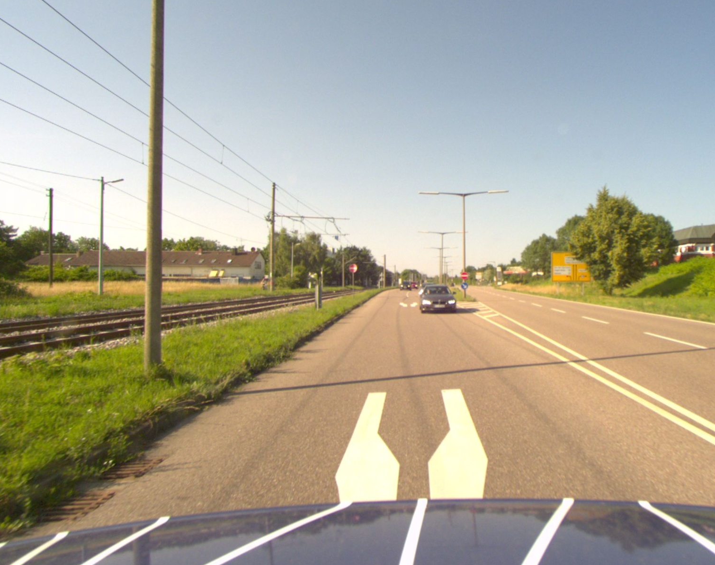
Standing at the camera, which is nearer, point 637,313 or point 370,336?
point 370,336

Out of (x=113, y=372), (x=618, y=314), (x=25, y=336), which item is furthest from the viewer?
(x=618, y=314)

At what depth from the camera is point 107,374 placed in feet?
22.6

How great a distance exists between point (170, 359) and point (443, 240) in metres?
56.9

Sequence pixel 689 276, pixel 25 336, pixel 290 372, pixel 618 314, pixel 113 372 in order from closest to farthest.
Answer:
1. pixel 113 372
2. pixel 290 372
3. pixel 25 336
4. pixel 618 314
5. pixel 689 276

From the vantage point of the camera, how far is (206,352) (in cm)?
896

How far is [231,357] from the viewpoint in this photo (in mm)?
9002

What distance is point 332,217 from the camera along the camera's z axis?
4205 centimetres

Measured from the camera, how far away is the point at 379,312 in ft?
77.7

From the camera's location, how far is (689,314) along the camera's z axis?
1695 centimetres

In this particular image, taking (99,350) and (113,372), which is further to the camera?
(99,350)

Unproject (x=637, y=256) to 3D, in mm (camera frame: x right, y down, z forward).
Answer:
(23671, -2142, 33028)

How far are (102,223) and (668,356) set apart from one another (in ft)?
106

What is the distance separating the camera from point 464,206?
113 ft

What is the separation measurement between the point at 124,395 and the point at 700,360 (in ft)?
33.5

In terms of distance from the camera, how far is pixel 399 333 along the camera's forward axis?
14.3m

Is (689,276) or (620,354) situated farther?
(689,276)

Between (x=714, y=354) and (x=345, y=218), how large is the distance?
117ft

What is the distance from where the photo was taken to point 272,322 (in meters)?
15.5

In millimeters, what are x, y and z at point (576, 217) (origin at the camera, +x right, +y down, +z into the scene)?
(37187, -10966, 67913)

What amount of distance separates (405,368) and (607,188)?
120ft

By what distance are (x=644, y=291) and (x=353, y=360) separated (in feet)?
139

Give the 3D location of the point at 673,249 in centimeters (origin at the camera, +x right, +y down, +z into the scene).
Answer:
(4669, -489, 5699)
